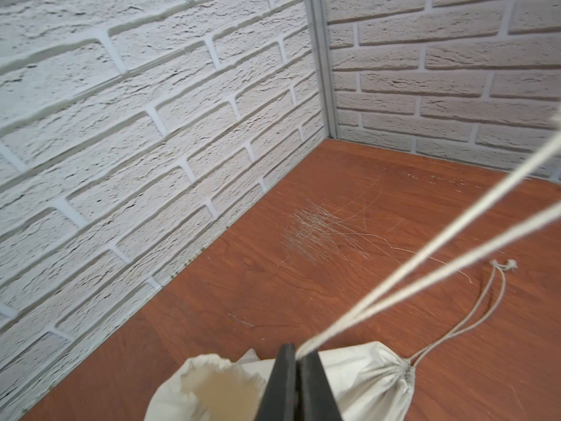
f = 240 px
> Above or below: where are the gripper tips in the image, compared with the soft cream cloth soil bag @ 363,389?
Above
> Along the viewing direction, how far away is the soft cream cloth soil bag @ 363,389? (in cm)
Approximately 24.5 cm
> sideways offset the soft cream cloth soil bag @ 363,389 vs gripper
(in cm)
Right: 6.8 cm
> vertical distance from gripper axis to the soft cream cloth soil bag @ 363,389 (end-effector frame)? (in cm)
Down: 17.3 cm
